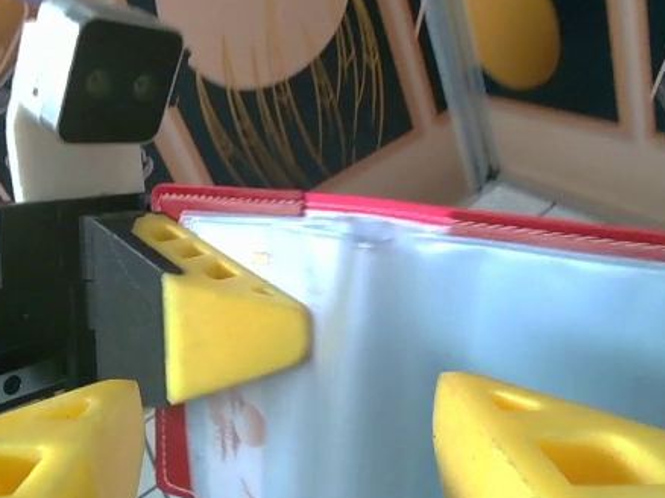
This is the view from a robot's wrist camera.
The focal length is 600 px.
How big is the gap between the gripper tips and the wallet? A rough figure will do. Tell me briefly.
My estimate: 3 inches.
